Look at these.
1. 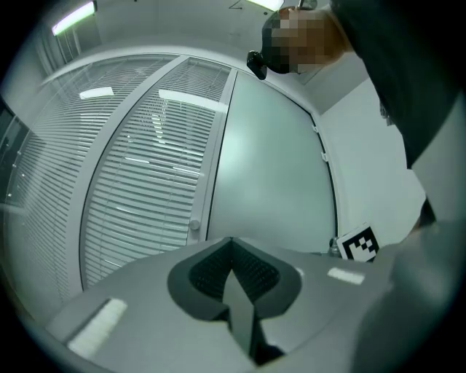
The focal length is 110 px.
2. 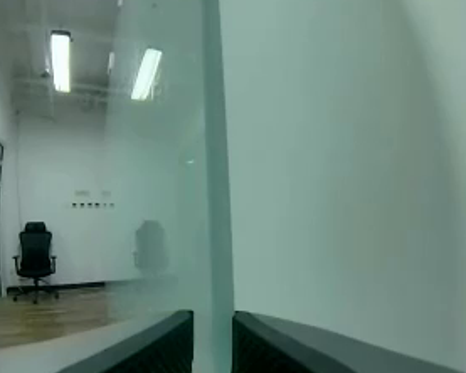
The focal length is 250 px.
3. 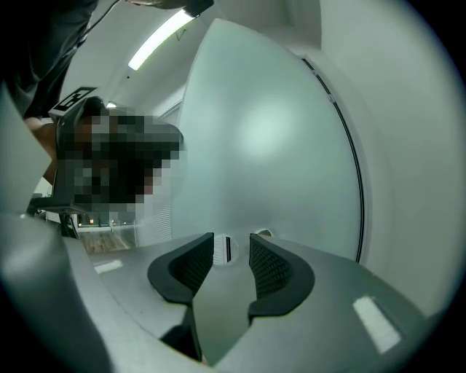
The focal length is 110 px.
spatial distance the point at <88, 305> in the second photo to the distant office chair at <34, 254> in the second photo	107 cm
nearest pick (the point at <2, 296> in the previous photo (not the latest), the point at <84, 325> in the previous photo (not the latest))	the point at <84, 325> in the previous photo (not the latest)
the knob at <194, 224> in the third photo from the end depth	32 cm
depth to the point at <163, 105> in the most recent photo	137 cm
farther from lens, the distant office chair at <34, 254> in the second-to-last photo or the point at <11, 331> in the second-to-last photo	the distant office chair at <34, 254> in the second-to-last photo
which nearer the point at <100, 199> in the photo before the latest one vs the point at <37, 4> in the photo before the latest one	the point at <37, 4> in the photo before the latest one
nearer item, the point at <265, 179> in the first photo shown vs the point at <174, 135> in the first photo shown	the point at <174, 135> in the first photo shown
